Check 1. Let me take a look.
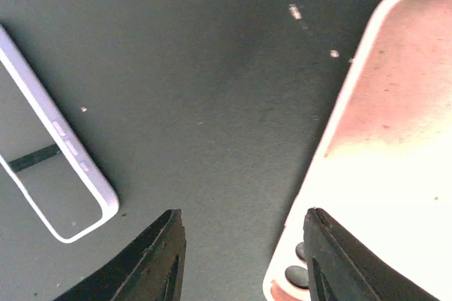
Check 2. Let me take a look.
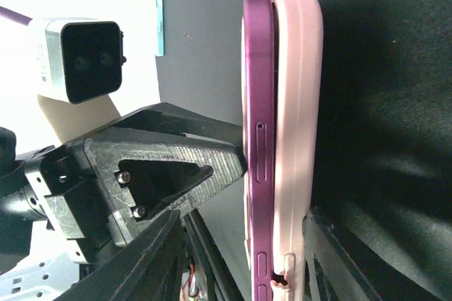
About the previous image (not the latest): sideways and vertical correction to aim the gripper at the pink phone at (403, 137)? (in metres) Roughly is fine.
0.06 metres right, 0.02 metres up
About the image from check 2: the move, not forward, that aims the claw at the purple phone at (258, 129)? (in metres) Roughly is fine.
0.00 metres right, 0.03 metres up
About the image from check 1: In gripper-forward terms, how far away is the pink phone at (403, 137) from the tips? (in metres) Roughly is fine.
0.02 metres
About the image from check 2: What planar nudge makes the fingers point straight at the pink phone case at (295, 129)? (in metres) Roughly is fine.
0.01 metres right, 0.03 metres up
